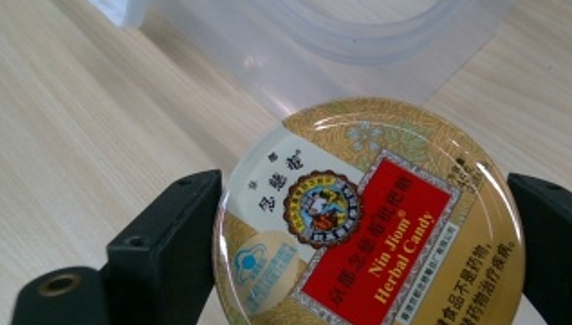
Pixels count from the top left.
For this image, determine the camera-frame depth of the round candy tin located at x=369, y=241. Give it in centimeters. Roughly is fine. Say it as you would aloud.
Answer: eight centimetres
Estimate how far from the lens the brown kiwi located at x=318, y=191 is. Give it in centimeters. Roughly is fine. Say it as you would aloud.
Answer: brown kiwi not visible
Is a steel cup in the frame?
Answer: no
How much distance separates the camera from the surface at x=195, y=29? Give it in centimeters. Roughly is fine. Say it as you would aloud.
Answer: twenty-six centimetres
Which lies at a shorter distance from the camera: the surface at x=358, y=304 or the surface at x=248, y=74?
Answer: the surface at x=358, y=304
